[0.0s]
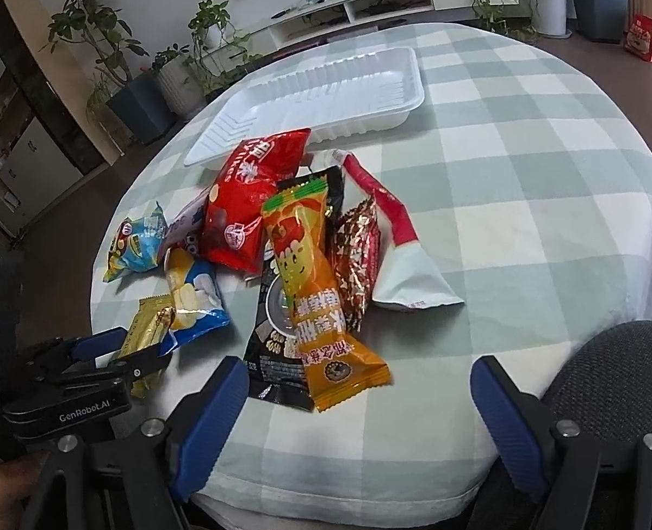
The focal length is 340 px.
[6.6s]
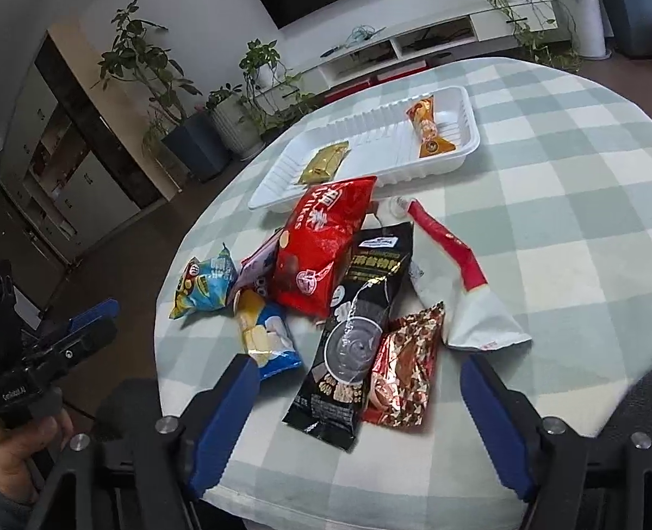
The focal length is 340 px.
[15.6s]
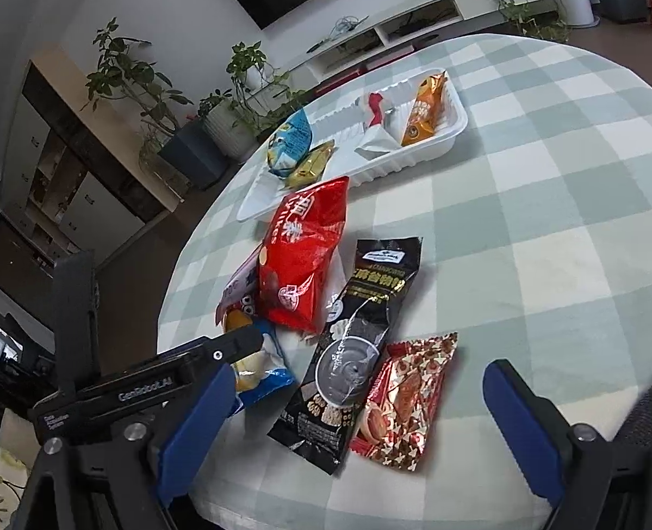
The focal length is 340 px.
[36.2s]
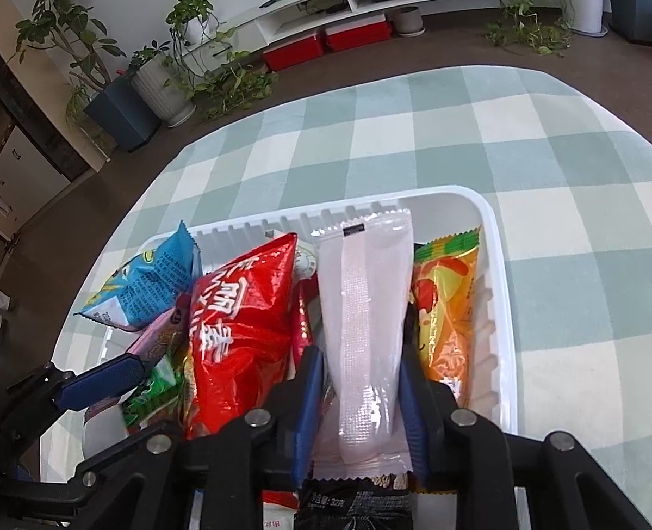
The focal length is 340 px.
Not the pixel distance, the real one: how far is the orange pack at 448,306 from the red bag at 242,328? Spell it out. Eighty-five millimetres.
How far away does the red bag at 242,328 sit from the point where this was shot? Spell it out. One hundred thirty-four millimetres.
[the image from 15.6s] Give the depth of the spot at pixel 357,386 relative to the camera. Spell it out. One hundred seventy-nine millimetres.
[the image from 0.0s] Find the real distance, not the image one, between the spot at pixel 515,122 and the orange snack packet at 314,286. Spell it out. Two hundred forty-six millimetres.
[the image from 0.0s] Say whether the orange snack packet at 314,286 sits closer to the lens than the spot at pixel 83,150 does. Yep.
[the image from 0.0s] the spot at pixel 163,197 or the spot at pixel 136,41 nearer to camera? The spot at pixel 163,197.
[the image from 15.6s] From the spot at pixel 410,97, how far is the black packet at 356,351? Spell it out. Three hundred sixty-four millimetres.
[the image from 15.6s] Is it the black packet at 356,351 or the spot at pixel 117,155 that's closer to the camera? The black packet at 356,351.
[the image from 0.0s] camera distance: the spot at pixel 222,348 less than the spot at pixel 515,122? Yep.
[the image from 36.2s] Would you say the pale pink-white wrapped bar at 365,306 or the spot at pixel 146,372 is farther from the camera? The spot at pixel 146,372.
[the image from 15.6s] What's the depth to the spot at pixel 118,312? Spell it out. Two thousand four hundred nineteen millimetres.
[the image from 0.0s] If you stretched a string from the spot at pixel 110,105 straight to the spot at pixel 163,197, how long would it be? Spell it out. Two thousand five hundred forty-eight millimetres.
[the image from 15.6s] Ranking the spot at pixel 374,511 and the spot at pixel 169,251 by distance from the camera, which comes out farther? The spot at pixel 169,251.
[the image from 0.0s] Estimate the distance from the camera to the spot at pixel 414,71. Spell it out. Three hundred nine millimetres.
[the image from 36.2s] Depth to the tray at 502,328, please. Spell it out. One hundred twenty-three millimetres.
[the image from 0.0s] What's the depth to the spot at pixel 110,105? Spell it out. Two thousand forty-six millimetres.
